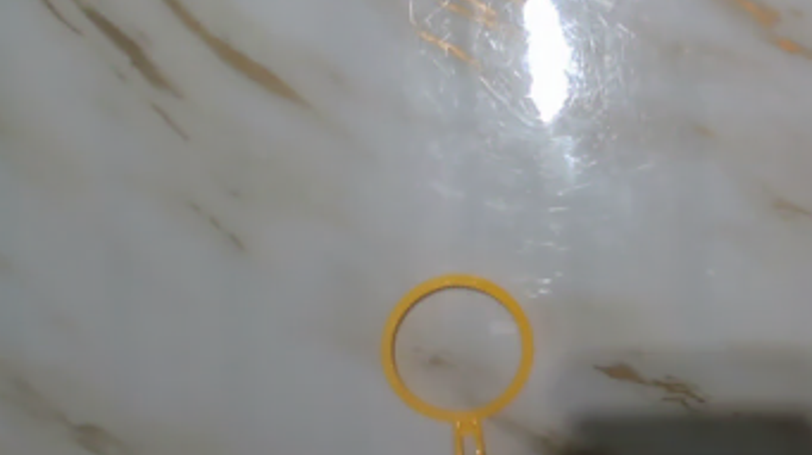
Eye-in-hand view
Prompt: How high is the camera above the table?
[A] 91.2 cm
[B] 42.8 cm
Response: B

